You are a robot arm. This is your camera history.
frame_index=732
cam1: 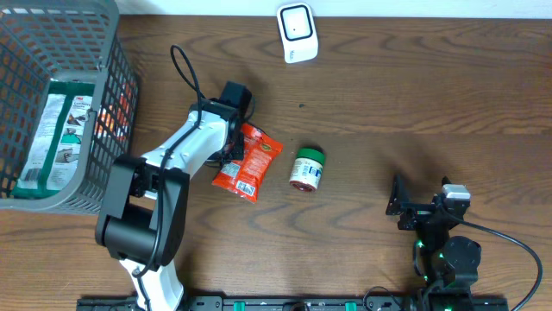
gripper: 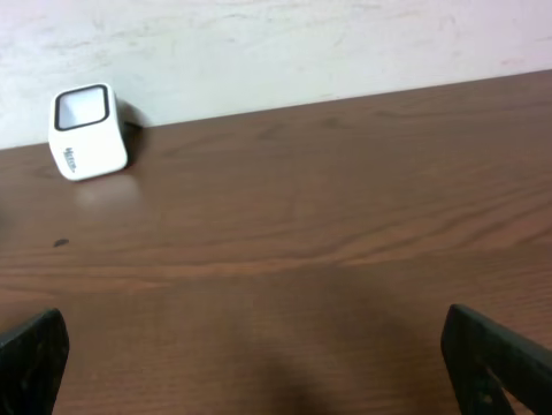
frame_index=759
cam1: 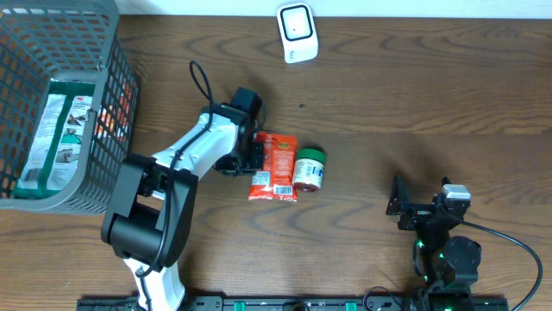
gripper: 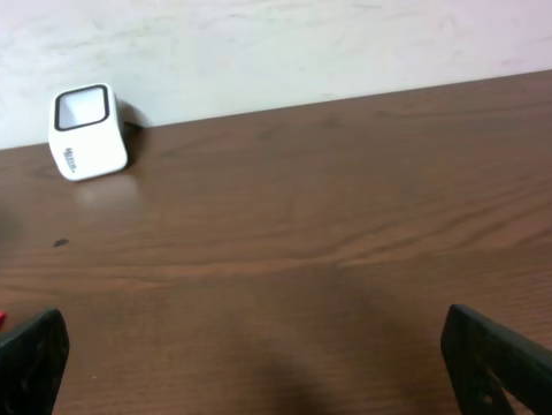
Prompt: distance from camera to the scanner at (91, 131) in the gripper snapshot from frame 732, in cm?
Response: 46.0 centimetres

